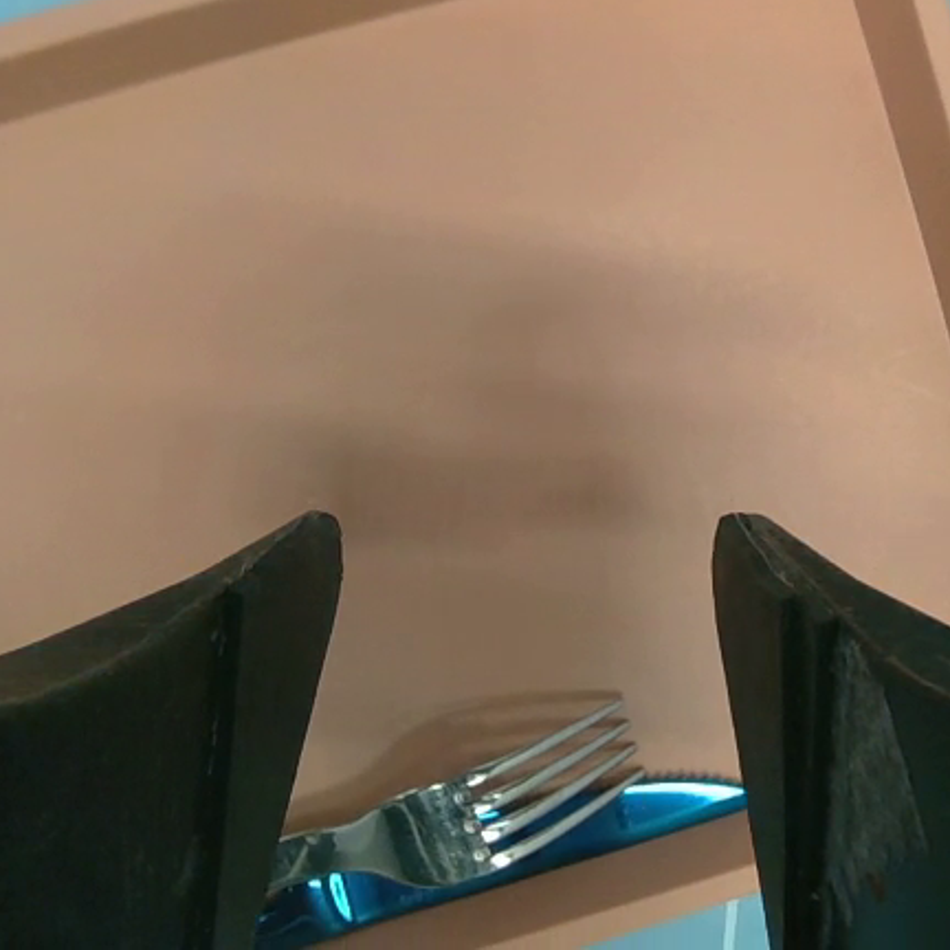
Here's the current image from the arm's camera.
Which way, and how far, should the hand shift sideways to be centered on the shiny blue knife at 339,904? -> For the shiny blue knife at 339,904: 2.0in to the left.
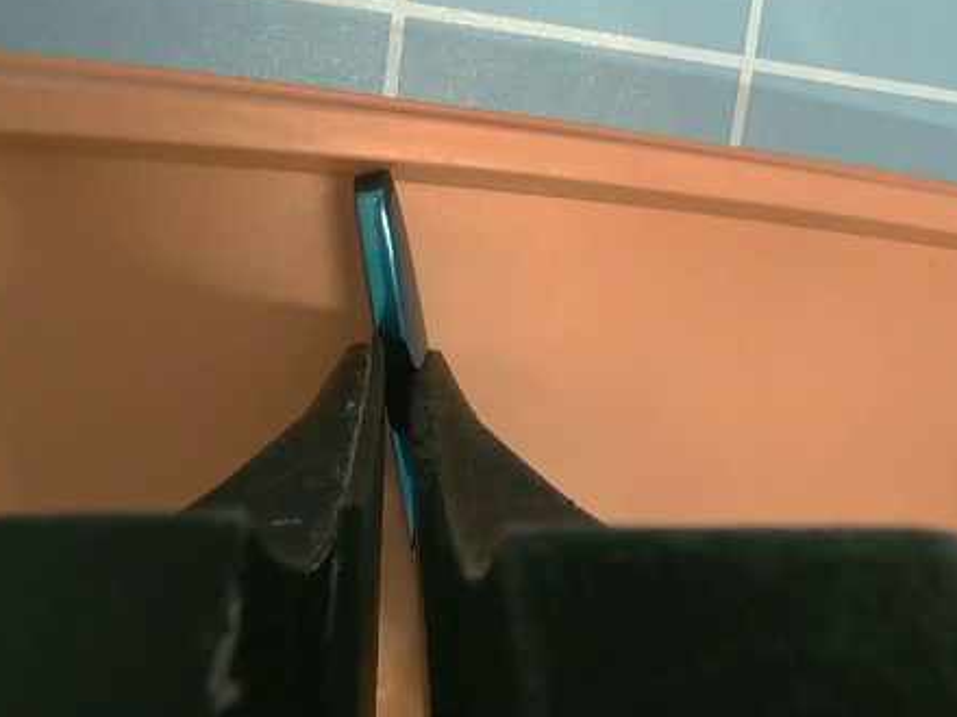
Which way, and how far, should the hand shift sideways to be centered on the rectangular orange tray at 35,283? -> For the rectangular orange tray at 35,283: 2.4in to the left.
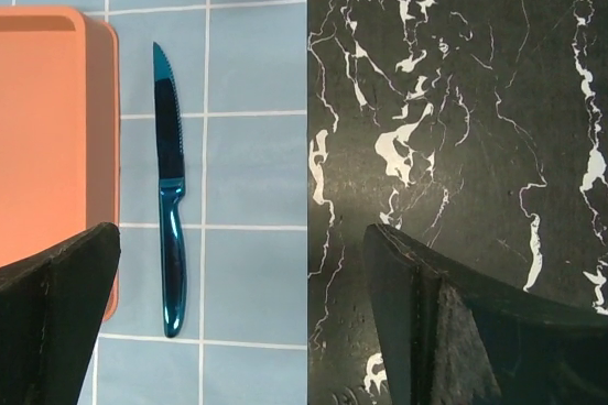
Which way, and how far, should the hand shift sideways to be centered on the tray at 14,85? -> For the tray at 14,85: 7.1in to the left.
